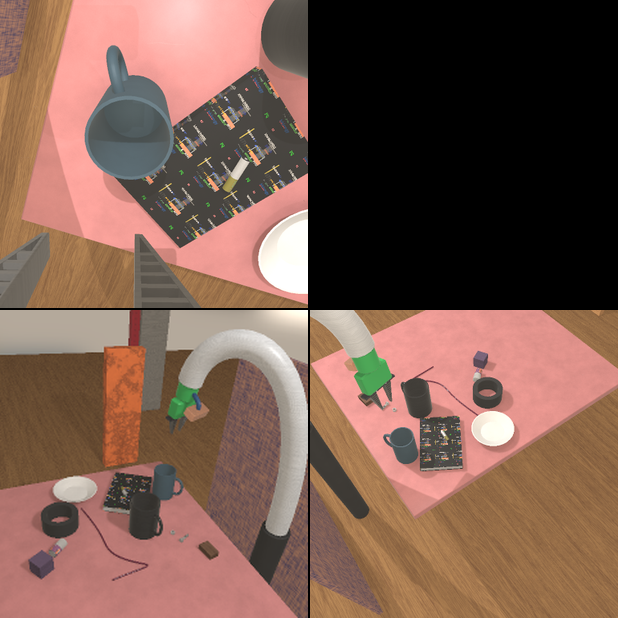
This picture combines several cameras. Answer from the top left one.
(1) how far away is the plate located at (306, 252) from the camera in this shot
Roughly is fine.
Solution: 432 mm
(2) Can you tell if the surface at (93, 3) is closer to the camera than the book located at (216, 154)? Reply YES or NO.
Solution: YES
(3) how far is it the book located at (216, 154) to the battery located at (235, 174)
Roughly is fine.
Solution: 32 mm
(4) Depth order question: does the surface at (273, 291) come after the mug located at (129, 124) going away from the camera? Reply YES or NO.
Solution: YES
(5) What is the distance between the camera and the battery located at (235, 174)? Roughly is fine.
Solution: 353 mm
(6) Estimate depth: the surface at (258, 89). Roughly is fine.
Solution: 325 mm
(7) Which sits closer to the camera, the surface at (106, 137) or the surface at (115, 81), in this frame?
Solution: the surface at (115, 81)
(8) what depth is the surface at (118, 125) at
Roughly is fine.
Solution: 354 mm
